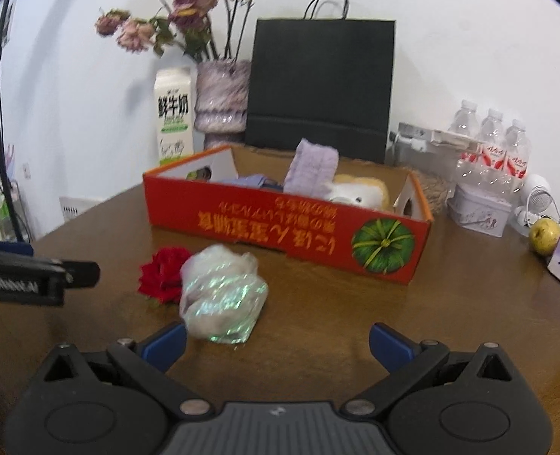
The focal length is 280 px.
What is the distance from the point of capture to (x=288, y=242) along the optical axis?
284 mm

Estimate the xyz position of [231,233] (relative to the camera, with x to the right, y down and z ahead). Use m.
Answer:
(-0.053, 0.006, 0.304)

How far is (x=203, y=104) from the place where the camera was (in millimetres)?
490

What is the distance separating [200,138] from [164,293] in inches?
18.24

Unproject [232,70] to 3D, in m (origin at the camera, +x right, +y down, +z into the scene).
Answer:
(-0.086, -0.289, 0.453)

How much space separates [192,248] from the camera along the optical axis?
300mm

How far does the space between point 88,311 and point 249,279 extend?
0.508 ft

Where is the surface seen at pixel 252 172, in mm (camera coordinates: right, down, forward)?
(-51, -104, 516)

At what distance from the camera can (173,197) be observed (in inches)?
12.25

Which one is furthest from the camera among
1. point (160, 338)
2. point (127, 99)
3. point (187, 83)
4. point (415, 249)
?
point (127, 99)

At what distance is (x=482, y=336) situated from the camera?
0.622 ft

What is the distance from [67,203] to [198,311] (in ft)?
3.83

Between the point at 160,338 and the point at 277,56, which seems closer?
the point at 160,338

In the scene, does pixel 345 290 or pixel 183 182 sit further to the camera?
pixel 183 182

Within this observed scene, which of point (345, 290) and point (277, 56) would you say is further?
point (277, 56)

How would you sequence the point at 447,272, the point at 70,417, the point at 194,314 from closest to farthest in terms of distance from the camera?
the point at 70,417, the point at 194,314, the point at 447,272

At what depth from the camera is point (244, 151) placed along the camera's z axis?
1.656 ft

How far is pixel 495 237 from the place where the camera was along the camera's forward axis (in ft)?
1.28

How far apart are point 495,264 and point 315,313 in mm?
287

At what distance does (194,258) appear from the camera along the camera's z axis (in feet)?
0.64

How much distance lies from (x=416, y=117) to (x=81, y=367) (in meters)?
0.61

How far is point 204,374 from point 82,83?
1.04 metres

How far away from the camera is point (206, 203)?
299 mm
